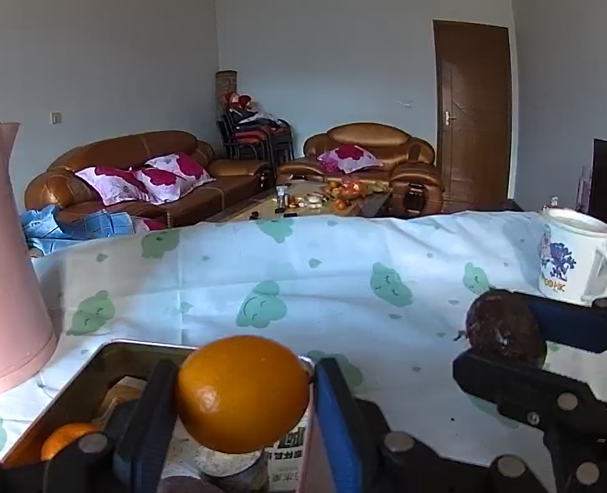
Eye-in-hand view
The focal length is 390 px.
Operator: Does point (505, 128) sit beyond the 600cm mark from the camera?
Robot: No.
Operator: Estimate the real-world distance between point (272, 98) and point (549, 320). Tell me briefly.
Robot: approx 462cm
Operator: Say which is nearer to the lens: point (387, 90) or point (549, 320). Tell me briefly.
Robot: Point (549, 320), it seems.
Operator: Point (361, 402) to point (387, 90), how far? Tell me briefly.
Robot: approx 441cm
Operator: Figure out the depth difference between point (313, 33) and the closer point (361, 402)
Tell me briefly.
Robot: by 392cm
Operator: Tell me the distance from the viewpoint to point (272, 98). Tell me briefly.
Robot: Estimated at 437cm.
Operator: Camera-to-point (38, 139) range? Tell me briefly.
Robot: Estimated at 220cm.
